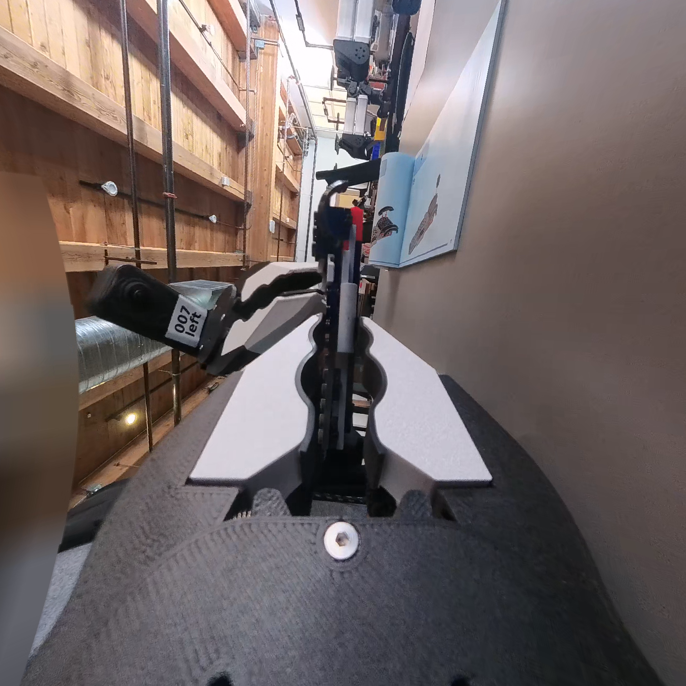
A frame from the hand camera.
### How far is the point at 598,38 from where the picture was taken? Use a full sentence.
The point at 598,38 has a depth from the camera of 82 millimetres.

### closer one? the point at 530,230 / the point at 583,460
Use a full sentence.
Of the point at 583,460 and the point at 530,230, the one nearer the lens is the point at 583,460.

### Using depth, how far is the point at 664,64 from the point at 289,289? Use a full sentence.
From the point at 664,64 to the point at 289,289 it is 167 millimetres.

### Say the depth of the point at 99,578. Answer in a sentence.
The camera's distance to the point at 99,578 comes out to 48 millimetres.

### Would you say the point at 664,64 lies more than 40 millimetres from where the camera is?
Yes

